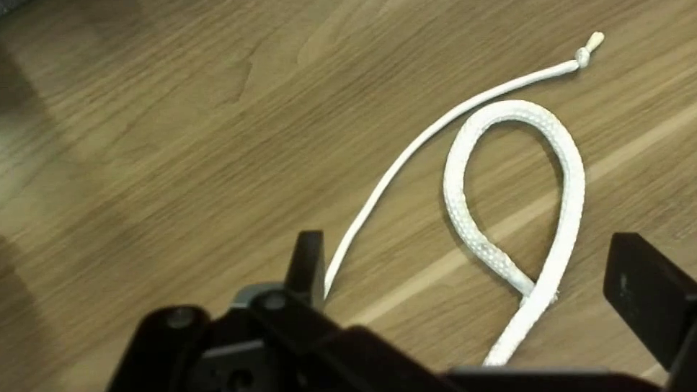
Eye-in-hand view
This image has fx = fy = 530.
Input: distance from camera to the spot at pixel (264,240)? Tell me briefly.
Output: 364 millimeters or so.
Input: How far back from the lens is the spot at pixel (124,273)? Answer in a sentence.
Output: It's 360 millimeters away.
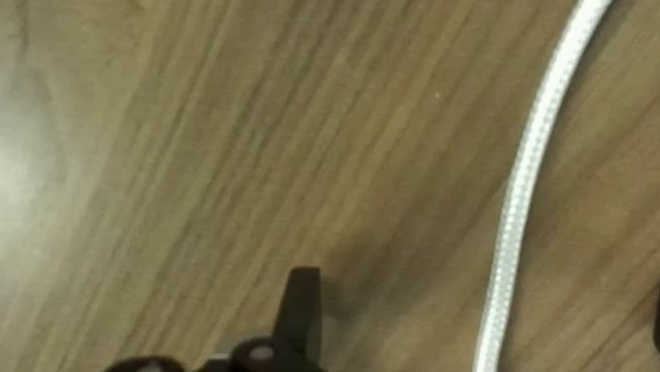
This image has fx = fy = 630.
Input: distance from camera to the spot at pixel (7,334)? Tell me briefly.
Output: 177 millimeters or so.
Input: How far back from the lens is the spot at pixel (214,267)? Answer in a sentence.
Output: It's 165 millimeters away.
